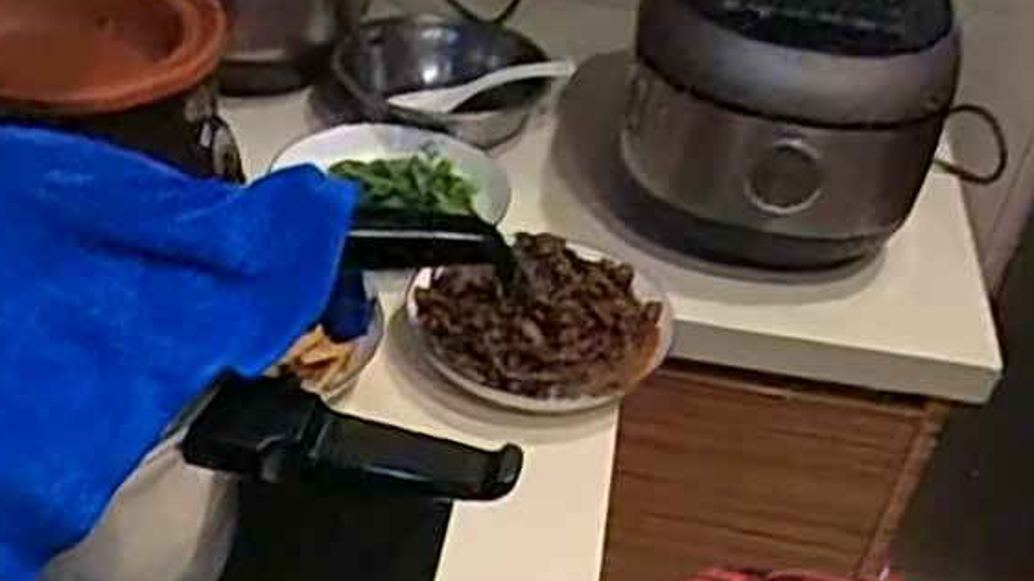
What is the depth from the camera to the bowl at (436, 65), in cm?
117.3
